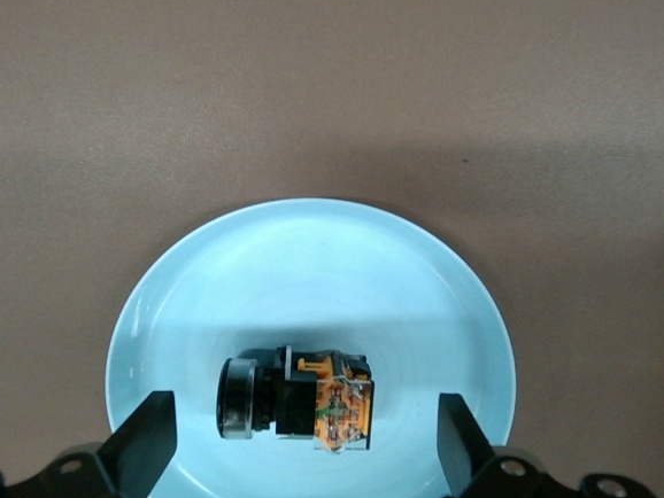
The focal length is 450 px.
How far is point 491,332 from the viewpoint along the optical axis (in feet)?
0.651

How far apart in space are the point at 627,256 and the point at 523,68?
0.333 ft

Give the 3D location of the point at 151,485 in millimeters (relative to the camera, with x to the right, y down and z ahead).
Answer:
(-54, 71, 132)

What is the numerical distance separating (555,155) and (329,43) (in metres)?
0.113

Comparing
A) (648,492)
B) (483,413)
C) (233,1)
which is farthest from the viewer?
(483,413)

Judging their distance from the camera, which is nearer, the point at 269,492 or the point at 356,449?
the point at 356,449

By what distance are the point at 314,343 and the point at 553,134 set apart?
14.5 centimetres

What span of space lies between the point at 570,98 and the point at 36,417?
0.981 feet

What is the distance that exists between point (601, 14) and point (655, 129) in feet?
0.184

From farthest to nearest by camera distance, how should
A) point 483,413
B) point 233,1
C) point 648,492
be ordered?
point 483,413, point 233,1, point 648,492

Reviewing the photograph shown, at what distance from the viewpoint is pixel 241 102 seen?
0.641ft

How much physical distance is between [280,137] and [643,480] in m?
0.256

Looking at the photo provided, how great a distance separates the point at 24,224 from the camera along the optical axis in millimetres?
206

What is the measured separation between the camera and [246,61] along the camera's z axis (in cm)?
19.2

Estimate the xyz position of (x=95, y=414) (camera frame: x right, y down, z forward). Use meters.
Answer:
(-0.120, 0.084, 0.225)

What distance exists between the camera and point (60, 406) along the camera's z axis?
0.224 metres

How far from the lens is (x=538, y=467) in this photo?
0.347ft

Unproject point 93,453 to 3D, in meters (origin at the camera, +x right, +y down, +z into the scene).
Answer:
(-0.060, 0.052, 0.111)

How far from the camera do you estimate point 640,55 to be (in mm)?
192

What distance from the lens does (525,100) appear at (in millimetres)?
195

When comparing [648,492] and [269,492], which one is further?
[269,492]

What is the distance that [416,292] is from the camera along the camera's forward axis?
20.3 centimetres

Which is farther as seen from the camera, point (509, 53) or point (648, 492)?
point (509, 53)
